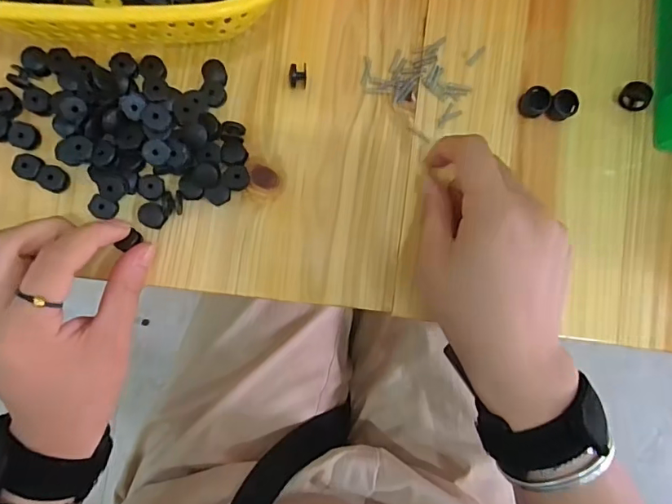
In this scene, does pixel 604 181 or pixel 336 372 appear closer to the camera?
pixel 604 181

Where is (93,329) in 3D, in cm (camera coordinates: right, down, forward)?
(-12.0, 3.9, 23.2)

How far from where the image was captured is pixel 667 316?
293 millimetres

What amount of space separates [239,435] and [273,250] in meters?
0.182

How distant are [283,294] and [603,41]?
10.19 inches

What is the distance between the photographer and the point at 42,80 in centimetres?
25.5

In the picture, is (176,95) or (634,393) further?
(634,393)

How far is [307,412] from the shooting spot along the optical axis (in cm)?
39.5

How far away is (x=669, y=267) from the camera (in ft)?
0.969

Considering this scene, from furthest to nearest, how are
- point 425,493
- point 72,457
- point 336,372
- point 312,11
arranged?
point 336,372, point 425,493, point 312,11, point 72,457

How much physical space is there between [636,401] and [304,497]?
1.029 meters

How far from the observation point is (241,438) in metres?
0.369

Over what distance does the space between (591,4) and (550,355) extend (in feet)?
0.759

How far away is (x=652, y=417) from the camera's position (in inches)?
43.22

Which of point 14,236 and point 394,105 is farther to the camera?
point 394,105

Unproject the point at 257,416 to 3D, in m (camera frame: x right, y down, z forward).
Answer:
(-0.063, 0.132, 0.376)

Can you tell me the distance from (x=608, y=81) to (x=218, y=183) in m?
0.252

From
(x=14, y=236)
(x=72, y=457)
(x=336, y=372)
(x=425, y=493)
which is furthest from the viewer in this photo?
(x=336, y=372)

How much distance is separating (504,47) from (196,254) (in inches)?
8.91

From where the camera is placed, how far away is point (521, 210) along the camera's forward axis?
21.9 cm

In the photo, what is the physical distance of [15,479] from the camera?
23.6 cm

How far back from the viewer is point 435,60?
286mm

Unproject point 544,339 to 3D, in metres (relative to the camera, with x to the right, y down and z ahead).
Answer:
(0.100, 0.042, 0.226)
